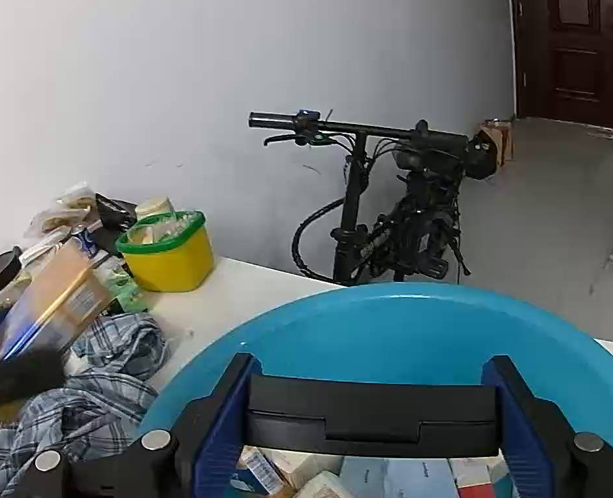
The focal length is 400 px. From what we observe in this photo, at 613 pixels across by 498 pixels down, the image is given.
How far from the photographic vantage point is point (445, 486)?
203 millimetres

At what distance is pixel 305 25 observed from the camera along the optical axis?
1.148m

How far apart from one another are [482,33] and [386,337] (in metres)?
2.904

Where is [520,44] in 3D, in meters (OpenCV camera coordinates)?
(1.960, -1.987, 3.068)

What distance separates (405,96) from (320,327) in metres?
1.638

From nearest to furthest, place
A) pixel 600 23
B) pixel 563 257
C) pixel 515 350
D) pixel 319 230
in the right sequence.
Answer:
pixel 515 350
pixel 319 230
pixel 563 257
pixel 600 23

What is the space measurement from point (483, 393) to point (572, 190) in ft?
8.643

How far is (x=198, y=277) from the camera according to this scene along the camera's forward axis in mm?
585

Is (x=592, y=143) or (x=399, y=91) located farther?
(x=592, y=143)

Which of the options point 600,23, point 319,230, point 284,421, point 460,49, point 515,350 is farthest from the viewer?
point 600,23

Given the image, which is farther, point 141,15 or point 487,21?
point 487,21

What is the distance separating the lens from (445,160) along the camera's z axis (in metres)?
1.302

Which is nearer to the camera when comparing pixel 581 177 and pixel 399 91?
pixel 399 91

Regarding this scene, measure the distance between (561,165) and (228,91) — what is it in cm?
252.1

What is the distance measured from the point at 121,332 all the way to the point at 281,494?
1.095 feet

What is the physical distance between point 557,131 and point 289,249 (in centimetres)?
309.6

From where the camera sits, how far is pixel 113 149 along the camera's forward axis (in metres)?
0.792

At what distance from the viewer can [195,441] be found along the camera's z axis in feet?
0.254

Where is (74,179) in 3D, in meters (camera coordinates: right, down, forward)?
(-0.491, -0.145, 0.733)

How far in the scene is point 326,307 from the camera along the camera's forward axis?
1.137 ft

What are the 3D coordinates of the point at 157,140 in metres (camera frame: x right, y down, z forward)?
(-0.356, -0.253, 0.878)

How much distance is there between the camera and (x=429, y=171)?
4.320 ft

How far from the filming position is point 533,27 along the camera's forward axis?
2886 millimetres
